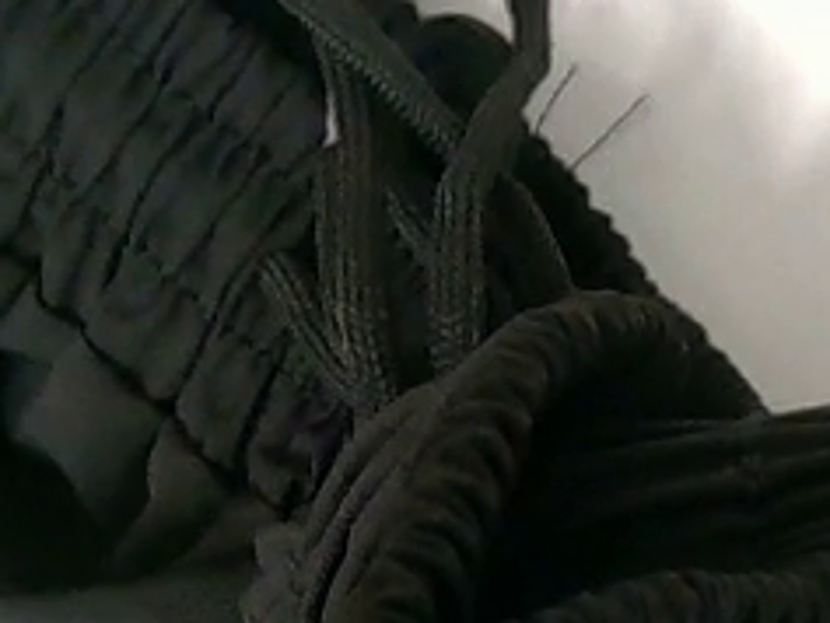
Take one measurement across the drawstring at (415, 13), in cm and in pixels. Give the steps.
Physical size: about 3.2 cm
Edges: (298, 23), (546, 2)
Apparent size = sqrt((546 - 298)^2 + (23 - 2)^2) = 249 px
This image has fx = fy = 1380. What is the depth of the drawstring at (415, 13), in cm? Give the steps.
Distance = focal length * physical size / apparent size = 1380 * 3.2 / 249 = 17.7 cm
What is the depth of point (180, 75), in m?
0.187
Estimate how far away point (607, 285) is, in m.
0.182
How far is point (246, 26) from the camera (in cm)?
18.3
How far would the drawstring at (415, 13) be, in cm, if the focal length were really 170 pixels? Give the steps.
Distance = focal length * physical size / apparent size = 170 * 3.2 / 249 = 2.2 cm
